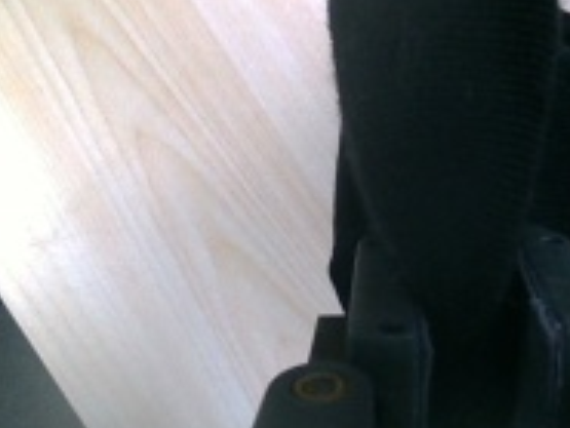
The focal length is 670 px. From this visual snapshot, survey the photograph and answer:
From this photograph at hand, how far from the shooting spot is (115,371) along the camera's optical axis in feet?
0.75

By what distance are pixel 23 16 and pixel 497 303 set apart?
8.05 inches

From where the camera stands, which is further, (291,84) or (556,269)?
(291,84)

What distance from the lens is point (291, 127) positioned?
21.6 cm

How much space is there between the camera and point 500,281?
0.275 feet

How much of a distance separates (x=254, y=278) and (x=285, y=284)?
0.033 ft

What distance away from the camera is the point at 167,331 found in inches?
8.88

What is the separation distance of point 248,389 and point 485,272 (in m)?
0.15

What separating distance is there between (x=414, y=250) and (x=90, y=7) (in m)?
0.18

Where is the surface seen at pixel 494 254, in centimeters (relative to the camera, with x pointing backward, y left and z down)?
(-8.2, -2.7, 0.5)

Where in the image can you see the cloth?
(451, 103)

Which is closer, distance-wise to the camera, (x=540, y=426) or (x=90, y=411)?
(x=540, y=426)

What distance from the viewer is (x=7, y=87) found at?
0.24 metres

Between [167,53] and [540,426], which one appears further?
[167,53]

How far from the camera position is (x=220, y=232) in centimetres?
22.1

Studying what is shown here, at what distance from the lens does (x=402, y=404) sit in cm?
7.5

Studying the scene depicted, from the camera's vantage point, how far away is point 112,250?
23.0 cm

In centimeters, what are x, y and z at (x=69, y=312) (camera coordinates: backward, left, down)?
(-23.4, 6.9, 3.3)
